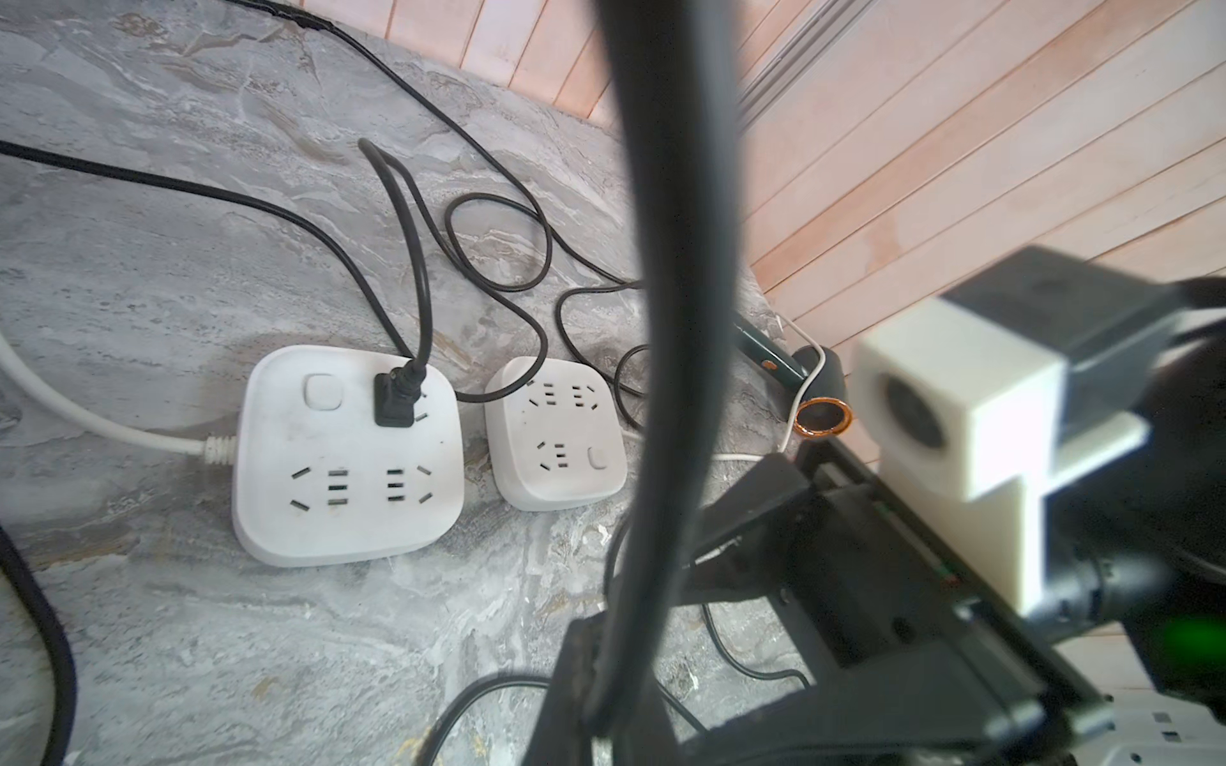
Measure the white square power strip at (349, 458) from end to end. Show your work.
True size ≈ 9.7 cm
Edge pixels: (344, 562), (356, 350)
Apparent size = √((356 - 344)² + (562 - 350)²) = 212 px
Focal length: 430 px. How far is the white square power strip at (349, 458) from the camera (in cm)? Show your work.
Distance = focal length · true size / apparent size = 430 · 9.7 / 212 = 19.7 cm
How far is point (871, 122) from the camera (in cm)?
62.8
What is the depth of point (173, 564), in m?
0.174
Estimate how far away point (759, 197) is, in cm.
74.4
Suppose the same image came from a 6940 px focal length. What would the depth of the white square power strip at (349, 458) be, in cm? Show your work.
Distance = focal length · true size / apparent size = 6940 · 9.7 / 212 = 317.5 cm
